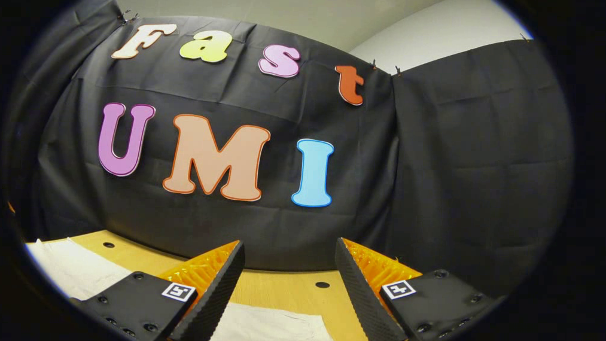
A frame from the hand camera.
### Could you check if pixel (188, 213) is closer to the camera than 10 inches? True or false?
false

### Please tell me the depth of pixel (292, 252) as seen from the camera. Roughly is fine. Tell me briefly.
I'd say 27 inches.

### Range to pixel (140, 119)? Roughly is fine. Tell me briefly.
Maybe 19 inches.

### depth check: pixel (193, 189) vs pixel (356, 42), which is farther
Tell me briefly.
Pixel (356, 42), by depth.

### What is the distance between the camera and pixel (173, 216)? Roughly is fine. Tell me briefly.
About 21 inches.

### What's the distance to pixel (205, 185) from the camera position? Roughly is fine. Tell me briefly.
Looks like 23 inches.

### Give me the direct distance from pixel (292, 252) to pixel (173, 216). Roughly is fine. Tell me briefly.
18 inches or so.

